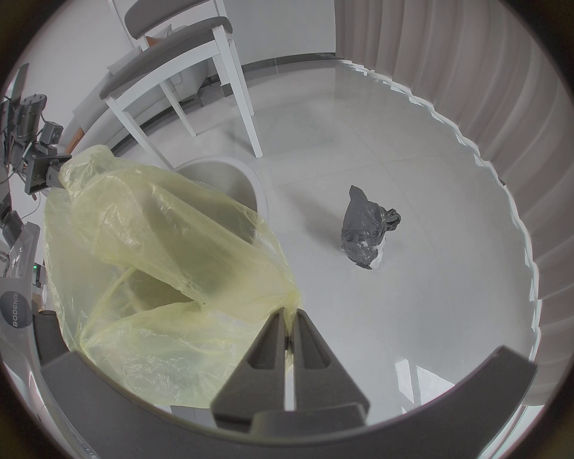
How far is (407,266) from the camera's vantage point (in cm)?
31.8

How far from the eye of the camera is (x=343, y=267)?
344mm

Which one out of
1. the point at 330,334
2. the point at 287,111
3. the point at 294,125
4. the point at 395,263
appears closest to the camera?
the point at 330,334

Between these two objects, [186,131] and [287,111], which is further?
[186,131]

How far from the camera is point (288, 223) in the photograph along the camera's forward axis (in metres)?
0.406

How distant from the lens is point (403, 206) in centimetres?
37.8

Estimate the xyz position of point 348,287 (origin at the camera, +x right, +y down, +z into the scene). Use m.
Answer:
(0.140, 0.130, 0.324)

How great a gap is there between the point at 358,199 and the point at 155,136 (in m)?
1.440

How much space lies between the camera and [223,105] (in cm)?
82.0

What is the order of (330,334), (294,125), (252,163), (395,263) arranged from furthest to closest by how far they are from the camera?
(294,125) > (252,163) > (395,263) > (330,334)

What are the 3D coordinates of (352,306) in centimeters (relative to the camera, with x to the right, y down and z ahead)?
(14.8, 17.0, 30.6)

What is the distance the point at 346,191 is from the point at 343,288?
10.53 inches

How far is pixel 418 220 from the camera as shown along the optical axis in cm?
35.6

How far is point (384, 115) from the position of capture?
574mm

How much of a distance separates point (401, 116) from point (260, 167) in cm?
77.7

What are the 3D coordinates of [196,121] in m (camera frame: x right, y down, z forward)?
(-0.580, -0.699, 0.784)

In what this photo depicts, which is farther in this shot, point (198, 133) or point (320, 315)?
point (198, 133)

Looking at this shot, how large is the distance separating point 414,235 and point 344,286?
24.1cm

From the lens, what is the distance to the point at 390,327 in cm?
27.1

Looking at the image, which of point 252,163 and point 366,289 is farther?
point 252,163

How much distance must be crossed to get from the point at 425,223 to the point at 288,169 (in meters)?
0.450

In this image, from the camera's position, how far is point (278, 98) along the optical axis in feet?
2.425

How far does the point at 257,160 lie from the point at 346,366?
25.61 inches
